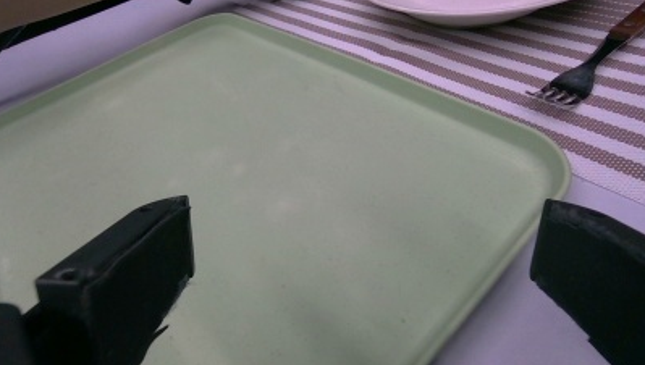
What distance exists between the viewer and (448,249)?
0.161 m

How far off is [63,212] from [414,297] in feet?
0.717

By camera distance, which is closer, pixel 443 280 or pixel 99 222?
pixel 443 280

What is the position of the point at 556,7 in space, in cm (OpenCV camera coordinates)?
(19.4, -14.5, 28.6)

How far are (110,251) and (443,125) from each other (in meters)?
0.194

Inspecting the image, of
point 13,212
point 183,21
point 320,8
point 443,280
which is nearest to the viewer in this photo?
point 443,280

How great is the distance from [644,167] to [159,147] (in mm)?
288

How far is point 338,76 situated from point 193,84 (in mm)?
128

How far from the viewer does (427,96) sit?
0.226 meters

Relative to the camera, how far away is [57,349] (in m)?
0.057

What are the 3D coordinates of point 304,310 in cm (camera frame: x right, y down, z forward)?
(-0.8, 5.7, 15.5)

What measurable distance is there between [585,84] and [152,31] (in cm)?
43.0

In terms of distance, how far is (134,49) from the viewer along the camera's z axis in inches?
13.77

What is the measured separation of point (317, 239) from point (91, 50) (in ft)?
1.303

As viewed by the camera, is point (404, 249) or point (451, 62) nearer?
point (404, 249)

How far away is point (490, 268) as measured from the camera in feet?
0.497

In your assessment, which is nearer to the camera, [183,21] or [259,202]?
[259,202]

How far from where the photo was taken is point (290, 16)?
0.363m

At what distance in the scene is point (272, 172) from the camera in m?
0.214

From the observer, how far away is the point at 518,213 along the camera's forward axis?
16.6 cm

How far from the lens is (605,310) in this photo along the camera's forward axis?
6.4 centimetres

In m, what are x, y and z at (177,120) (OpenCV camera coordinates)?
(-0.112, -0.048, 0.270)

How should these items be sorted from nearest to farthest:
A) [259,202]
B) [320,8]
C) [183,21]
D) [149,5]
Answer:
[259,202] < [320,8] < [183,21] < [149,5]
